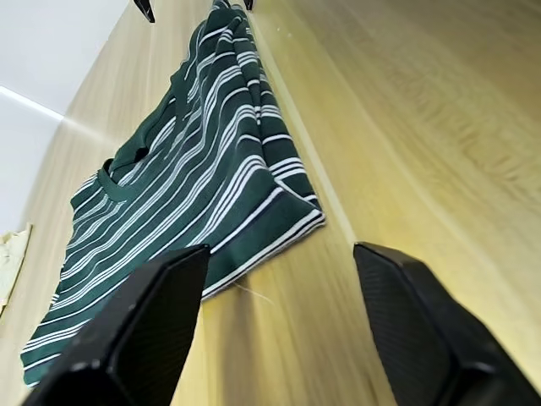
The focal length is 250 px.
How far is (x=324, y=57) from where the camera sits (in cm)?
16.3

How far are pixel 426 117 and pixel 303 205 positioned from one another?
0.214ft

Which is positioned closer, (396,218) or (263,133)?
(396,218)

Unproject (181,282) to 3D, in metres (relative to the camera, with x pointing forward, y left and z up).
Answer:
(0.078, 0.028, -0.019)

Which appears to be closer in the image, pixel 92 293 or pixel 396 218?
pixel 396 218

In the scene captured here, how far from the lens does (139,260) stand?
18.2 cm

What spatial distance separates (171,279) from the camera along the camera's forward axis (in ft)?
0.234

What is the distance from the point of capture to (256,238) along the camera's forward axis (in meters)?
0.125

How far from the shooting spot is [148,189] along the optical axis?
0.737ft

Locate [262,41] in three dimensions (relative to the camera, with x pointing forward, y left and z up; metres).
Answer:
(0.213, 0.010, 0.148)

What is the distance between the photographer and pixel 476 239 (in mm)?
88

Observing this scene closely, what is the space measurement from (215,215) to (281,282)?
5.3 centimetres

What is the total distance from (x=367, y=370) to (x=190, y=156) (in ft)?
0.580

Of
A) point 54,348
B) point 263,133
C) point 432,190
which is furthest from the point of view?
point 54,348

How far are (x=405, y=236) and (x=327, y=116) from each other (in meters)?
0.081

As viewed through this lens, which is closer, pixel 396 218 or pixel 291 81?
pixel 396 218

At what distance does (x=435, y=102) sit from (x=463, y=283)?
0.077m

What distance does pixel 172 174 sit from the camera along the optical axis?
0.687ft

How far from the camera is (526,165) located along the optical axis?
86 millimetres

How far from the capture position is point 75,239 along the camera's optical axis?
0.289 metres

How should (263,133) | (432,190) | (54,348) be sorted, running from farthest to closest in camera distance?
(54,348)
(263,133)
(432,190)

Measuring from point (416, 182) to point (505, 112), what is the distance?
39 millimetres

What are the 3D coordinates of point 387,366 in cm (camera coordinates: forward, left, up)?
(7.5, -3.3, -4.3)
